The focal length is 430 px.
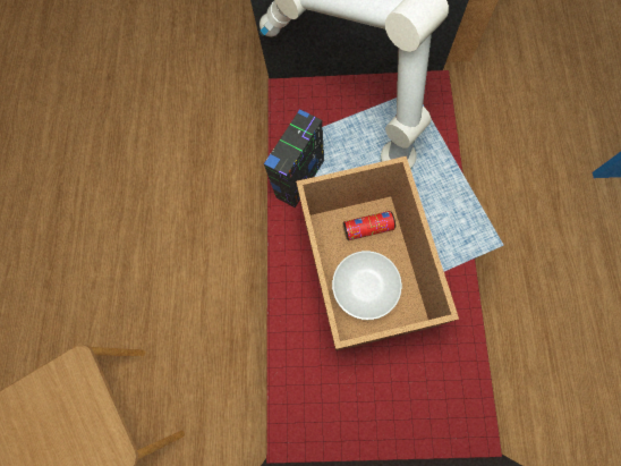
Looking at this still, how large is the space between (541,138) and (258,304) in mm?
1571

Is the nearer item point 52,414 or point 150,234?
point 52,414

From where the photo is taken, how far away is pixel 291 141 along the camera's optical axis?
1.006 metres

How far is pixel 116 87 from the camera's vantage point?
227.4cm

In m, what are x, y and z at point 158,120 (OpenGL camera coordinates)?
(-0.780, 0.574, -2.202)

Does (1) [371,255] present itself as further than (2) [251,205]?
No

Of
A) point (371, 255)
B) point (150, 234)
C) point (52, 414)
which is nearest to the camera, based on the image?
point (371, 255)

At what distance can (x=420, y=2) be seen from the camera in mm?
712

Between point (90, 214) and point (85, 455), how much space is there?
3.705ft

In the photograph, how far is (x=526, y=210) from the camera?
1955 millimetres

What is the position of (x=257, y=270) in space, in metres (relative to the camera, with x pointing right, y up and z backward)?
(-0.240, -0.171, -1.946)

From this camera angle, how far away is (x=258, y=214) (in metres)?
2.023

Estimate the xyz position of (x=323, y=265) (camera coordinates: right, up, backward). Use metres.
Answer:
(0.035, -0.088, -1.135)

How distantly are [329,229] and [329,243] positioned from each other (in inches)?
1.52

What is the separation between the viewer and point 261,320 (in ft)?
6.170

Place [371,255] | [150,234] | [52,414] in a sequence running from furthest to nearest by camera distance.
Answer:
[150,234]
[52,414]
[371,255]

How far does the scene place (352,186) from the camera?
104.8 centimetres

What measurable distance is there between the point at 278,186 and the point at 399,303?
0.434 meters

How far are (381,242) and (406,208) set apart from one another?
14.3cm

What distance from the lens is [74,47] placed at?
7.761ft

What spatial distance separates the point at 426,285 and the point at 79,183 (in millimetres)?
1835

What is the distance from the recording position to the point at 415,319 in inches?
42.57
